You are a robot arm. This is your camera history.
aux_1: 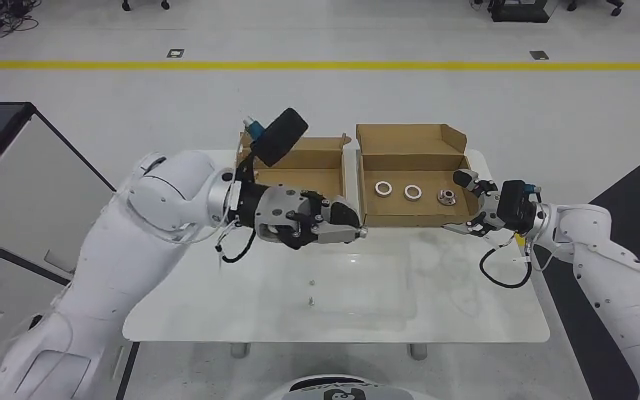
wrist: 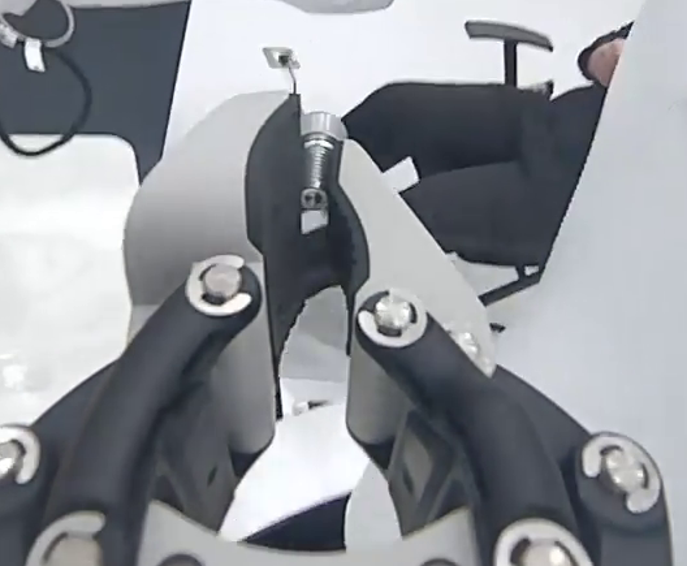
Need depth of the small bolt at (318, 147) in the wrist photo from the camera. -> 13cm
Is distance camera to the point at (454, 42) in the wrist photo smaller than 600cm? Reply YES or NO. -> YES
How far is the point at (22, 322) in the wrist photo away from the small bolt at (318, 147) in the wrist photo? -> 50cm
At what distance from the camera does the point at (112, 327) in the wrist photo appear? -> 57cm
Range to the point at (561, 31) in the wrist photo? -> 312cm
